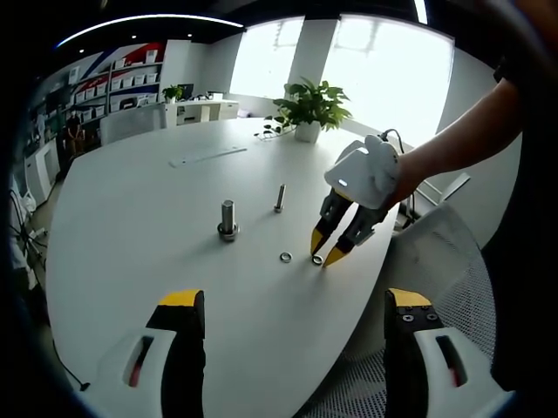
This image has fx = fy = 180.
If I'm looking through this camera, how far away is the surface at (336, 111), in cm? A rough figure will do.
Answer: I'd say 82 cm.
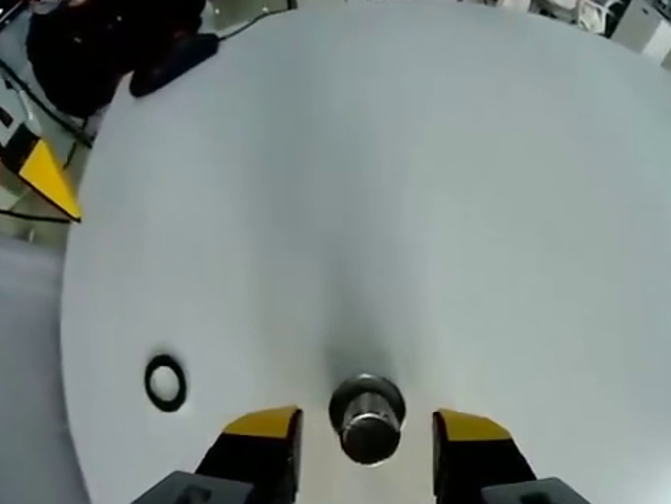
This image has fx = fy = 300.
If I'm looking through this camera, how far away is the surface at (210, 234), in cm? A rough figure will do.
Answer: I'd say 18 cm.
